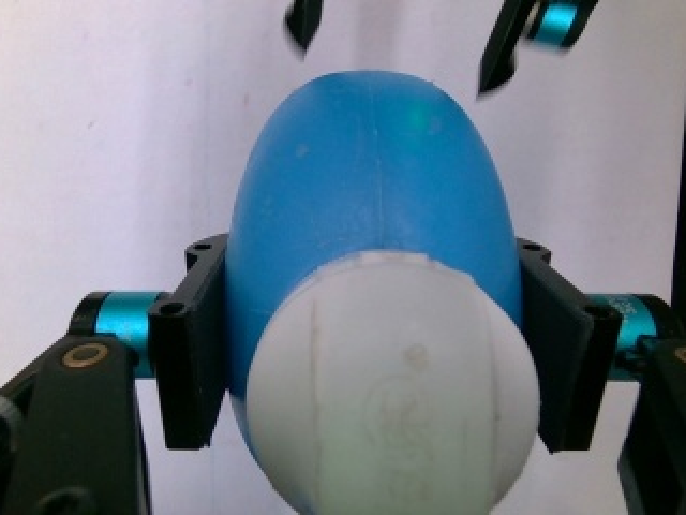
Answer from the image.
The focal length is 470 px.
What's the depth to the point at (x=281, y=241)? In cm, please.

Maybe 8.2 centimeters.

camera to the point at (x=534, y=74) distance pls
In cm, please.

Its depth is about 29.6 centimeters.

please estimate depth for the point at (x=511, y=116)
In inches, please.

I'd estimate 11.7 inches.

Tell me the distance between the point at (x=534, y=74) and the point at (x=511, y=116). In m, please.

They're about 0.030 meters apart.

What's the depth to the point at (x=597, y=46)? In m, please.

Depth: 0.295 meters.

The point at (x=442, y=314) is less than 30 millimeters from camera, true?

no

